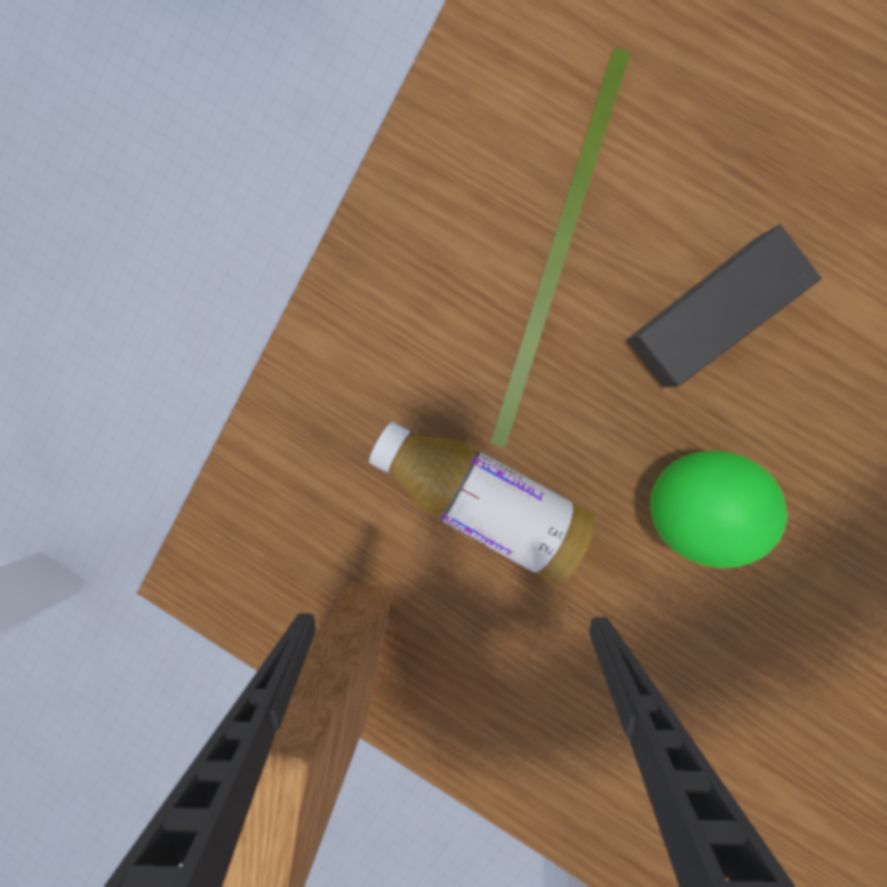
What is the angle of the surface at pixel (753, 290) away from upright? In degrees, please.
about 90°
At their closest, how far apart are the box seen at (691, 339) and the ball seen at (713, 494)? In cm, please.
about 4.0cm
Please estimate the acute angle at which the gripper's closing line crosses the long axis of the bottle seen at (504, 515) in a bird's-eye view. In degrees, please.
about 28°
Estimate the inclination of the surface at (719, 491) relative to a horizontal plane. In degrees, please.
about 36°
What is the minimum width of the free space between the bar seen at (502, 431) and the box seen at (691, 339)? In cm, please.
about 5.2cm
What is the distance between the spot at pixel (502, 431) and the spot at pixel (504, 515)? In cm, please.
about 6.3cm
